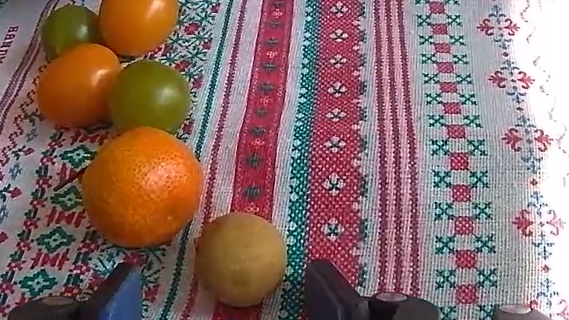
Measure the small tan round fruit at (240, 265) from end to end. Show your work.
True size: about 2.7 cm
Endpoints: (240, 212), (240, 306)
Apparent size = 306 - 212 = 94 px
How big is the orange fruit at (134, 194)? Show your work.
True size: about 3.7 cm
Endpoints: (98, 231), (184, 145)
Apparent size = sqrt((184 - 98)^2 + (231 - 145)^2) = 122 px
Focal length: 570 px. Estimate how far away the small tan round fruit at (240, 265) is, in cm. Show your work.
Distance = focal length * true size / apparent size = 570 * 2.7 / 94 = 16.4 cm
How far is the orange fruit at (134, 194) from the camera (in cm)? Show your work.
Distance = focal length * true size / apparent size = 570 * 3.7 / 122 = 17.3 cm
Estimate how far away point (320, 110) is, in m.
0.200
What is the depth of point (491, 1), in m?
0.212
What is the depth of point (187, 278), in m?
0.173
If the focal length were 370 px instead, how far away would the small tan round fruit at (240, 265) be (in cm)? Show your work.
Distance = focal length * true size / apparent size = 370 * 2.7 / 94 = 10.6 cm
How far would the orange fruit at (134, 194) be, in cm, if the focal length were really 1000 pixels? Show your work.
Distance = focal length * true size / apparent size = 1000 * 3.7 / 122 = 30.3 cm
